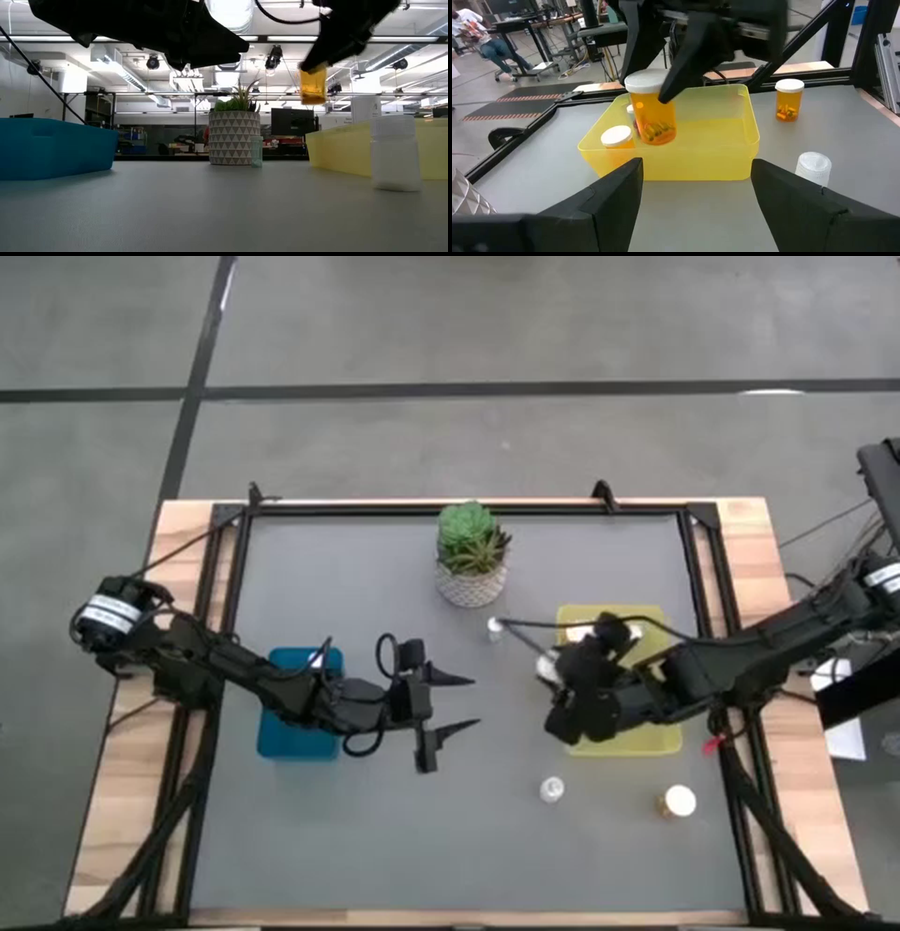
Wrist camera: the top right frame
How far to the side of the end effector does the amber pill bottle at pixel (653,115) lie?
33 mm left, roughly.
